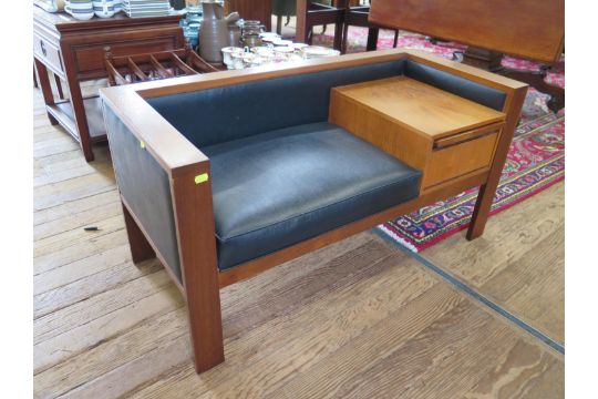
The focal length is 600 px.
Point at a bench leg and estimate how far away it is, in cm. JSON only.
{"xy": [199, 264], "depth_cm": 132.6}
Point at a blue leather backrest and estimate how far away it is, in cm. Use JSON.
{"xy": [294, 100], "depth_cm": 180.4}
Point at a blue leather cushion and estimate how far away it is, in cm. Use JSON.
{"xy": [298, 186], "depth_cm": 149.2}
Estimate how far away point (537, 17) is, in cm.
217.4
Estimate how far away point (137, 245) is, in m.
1.79
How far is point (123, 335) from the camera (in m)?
1.57
